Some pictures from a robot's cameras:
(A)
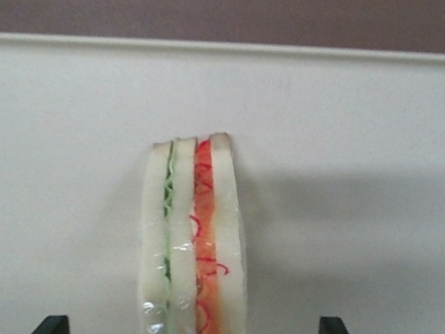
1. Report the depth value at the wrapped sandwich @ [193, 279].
Close to 19.4 cm.
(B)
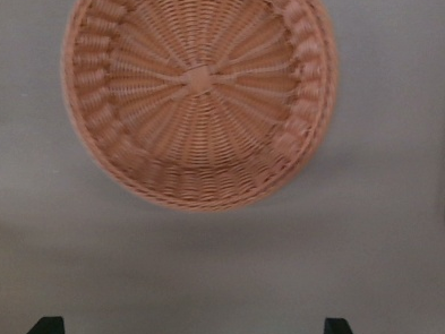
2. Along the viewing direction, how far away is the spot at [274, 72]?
About 50.4 cm from the camera.
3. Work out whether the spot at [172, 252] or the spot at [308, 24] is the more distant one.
The spot at [172, 252] is farther.
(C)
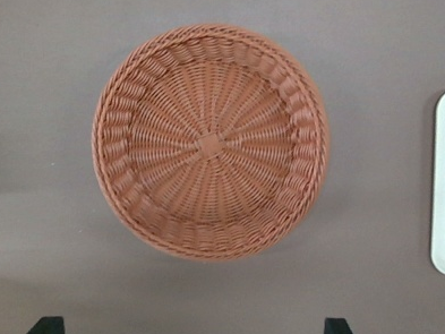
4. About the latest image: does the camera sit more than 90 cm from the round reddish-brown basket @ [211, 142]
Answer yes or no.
no
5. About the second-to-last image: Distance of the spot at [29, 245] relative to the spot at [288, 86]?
About 39.5 cm, straight-line.
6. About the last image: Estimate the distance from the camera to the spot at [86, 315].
The camera is 62.8 cm from the spot at [86, 315].
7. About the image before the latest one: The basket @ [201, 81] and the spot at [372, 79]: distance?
Estimated: 20.0 cm.
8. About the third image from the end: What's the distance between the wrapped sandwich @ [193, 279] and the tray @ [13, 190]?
I'd say 13.8 cm.
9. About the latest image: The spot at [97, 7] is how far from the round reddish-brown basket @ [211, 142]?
They're about 22.7 cm apart.
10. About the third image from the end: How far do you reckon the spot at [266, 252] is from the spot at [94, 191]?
Somewhere around 11.1 cm.
